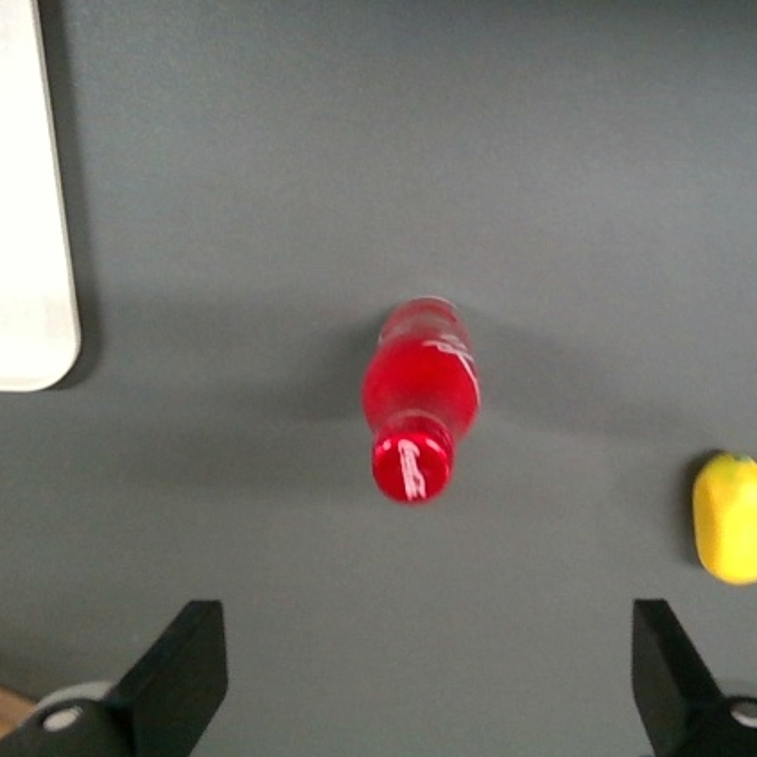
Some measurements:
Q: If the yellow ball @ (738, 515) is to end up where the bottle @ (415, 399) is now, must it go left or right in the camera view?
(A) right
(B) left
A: B
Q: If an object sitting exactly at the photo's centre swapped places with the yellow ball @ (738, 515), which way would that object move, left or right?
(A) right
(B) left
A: A
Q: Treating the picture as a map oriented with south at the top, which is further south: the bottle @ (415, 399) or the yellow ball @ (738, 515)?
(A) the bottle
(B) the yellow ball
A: A
